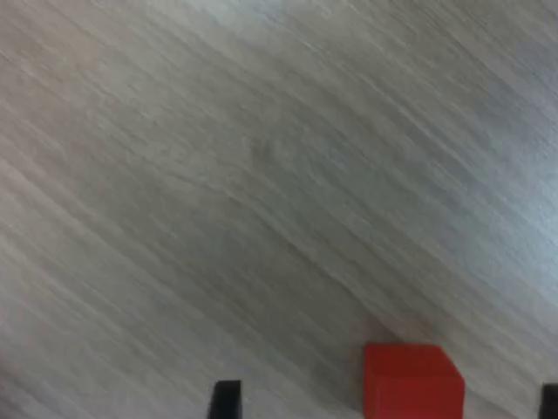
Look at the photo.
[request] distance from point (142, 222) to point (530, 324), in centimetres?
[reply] 13.3cm.
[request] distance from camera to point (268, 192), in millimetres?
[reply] 173mm.
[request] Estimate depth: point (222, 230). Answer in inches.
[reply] 6.9in.
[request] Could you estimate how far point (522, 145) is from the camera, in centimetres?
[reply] 17.1cm.
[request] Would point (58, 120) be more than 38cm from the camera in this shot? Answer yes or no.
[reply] No.
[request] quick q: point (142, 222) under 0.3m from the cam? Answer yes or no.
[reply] Yes.
